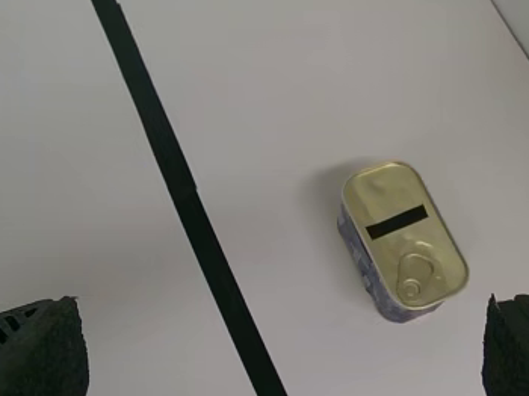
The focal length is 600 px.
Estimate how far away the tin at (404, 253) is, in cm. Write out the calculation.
Real size: about 10.4 cm
Endpoints: (359, 170), (434, 308)
Apparent size = sqrt((434 - 359)^2 + (308 - 170)^2) = 157 px
Distance = focal length * real size / apparent size = 600 * 10.4 / 157 = 39.7 cm
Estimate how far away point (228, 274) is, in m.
0.410
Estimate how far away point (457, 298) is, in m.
0.424
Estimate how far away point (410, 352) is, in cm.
40.7
